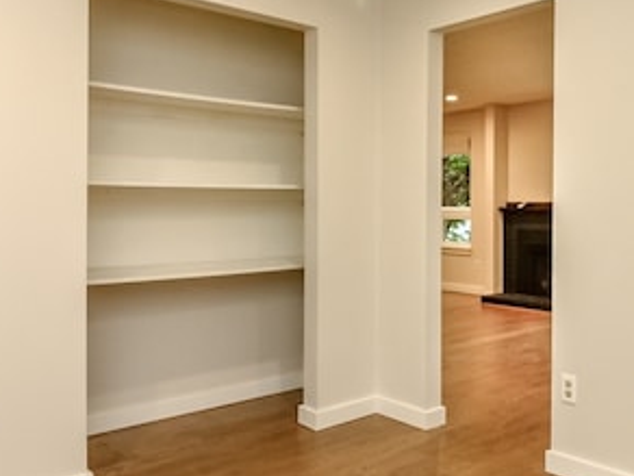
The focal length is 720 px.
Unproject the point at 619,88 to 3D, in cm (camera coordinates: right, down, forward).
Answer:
(115, -57, 270)

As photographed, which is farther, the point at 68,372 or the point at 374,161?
the point at 374,161

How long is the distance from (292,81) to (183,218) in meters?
1.05

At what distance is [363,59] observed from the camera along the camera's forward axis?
3.74m

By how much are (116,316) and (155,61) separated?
1289 millimetres

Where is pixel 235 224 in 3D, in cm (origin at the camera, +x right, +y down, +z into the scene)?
(-45, -7, 401)

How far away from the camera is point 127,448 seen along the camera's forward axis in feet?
10.8

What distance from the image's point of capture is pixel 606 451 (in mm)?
2746

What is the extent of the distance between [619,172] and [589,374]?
0.81m

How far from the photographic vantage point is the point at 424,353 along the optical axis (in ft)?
11.7

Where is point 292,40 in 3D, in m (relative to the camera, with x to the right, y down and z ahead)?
(-0.14, -1.13, 4.19)

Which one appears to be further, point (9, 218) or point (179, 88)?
point (179, 88)

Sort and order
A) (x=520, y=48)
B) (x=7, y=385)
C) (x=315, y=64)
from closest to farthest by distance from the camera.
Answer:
(x=7, y=385), (x=315, y=64), (x=520, y=48)

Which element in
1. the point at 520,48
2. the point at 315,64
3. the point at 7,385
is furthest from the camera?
the point at 520,48

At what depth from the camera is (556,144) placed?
2.91m

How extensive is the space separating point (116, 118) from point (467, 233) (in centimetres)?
659

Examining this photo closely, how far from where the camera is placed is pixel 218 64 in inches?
154

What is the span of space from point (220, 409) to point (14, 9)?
2.24 metres

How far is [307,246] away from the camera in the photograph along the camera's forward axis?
365 centimetres

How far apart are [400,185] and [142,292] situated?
144 cm

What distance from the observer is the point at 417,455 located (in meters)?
3.17

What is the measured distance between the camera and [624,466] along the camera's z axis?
2.69 meters

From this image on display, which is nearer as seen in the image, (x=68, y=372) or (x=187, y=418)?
(x=68, y=372)
